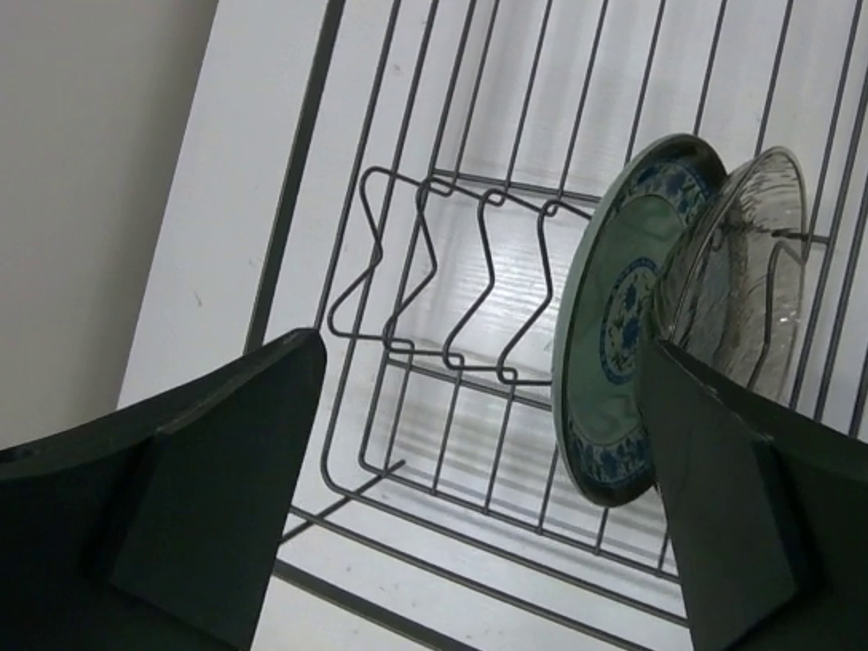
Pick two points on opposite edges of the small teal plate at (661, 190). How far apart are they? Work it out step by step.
True span ~ 13.3 cm
Opposite edges: (582, 494), (666, 138)
Span in pixels = sqrt((666 - 582)**2 + (494 - 138)**2) = 366 px
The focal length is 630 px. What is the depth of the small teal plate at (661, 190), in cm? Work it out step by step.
Depth = focal length * true span / span in pixels = 630 * 13.3 / 366 = 22.9 cm
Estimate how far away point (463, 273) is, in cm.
36.2
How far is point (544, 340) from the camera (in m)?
0.343
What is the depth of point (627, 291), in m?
0.243
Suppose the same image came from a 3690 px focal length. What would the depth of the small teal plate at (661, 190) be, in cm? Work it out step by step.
Depth = focal length * true span / span in pixels = 3690 * 13.3 / 366 = 134.1 cm
